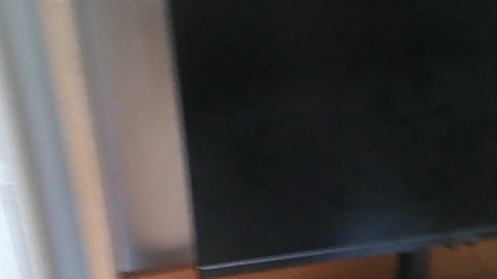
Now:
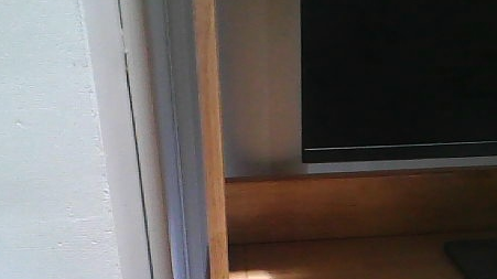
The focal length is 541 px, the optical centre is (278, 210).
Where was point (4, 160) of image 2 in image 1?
out of view
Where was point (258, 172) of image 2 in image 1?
[157, 262]
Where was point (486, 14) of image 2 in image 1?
[355, 138]
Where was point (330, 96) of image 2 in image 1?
[218, 218]
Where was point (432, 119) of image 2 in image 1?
[315, 230]
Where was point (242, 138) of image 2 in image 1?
[139, 232]
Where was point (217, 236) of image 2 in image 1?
out of view
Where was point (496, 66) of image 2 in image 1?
[368, 181]
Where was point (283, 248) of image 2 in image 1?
out of view
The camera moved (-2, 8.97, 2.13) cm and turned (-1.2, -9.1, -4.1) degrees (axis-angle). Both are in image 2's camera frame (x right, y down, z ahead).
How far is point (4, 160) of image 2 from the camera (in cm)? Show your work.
Match in image 1: out of view, so can't triangulate
Depth: about 37.5 cm
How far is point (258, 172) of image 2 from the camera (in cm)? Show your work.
Match in image 1: (157, 262)
Lens distortion: small
Without the rotation = (157, 262) rotated by (1.2, 9.1, 4.1) degrees = (242, 244)
Shift in y = 244 - 172 = 72 px
Pixels from centre = 244 - 210 = 34 px
Depth = (focal length * move down - pixels from centre * move ahead) / shift = (541 * 8.97 - 34 * 2.13) / 72 = (4852.77 - 72.42) / 72 = 4780.35 / 72 = 66.4 cm
